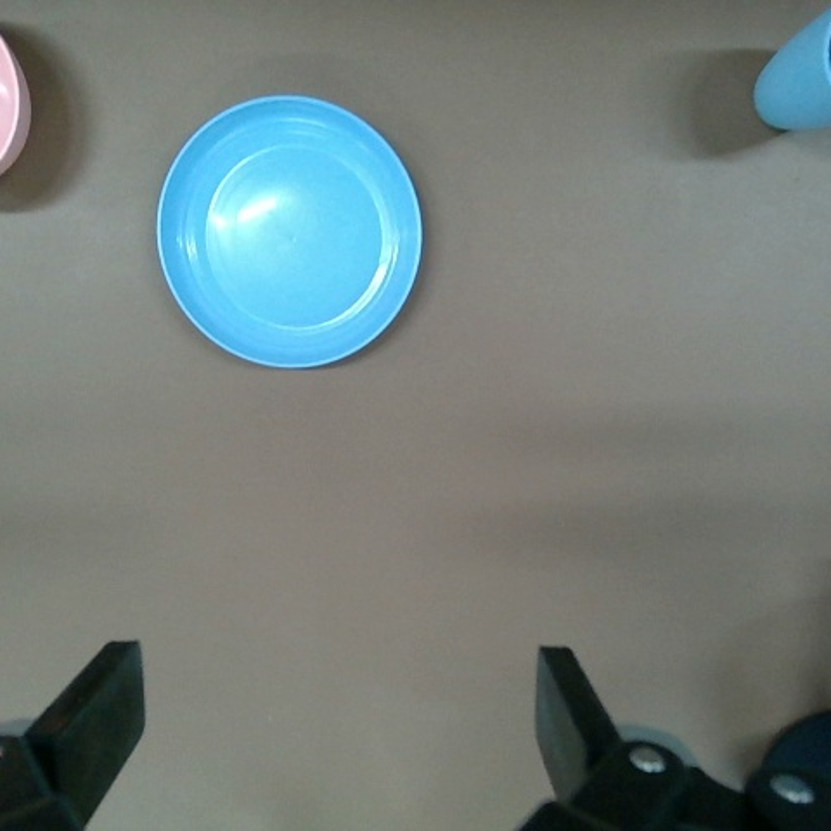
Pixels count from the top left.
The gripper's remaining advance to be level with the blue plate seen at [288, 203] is 375 millimeters.
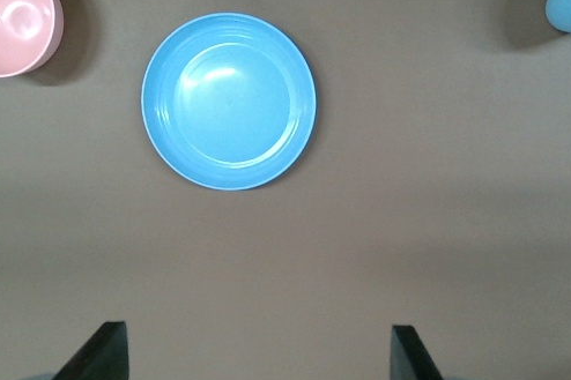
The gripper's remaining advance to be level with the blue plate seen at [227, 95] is 372 millimeters.
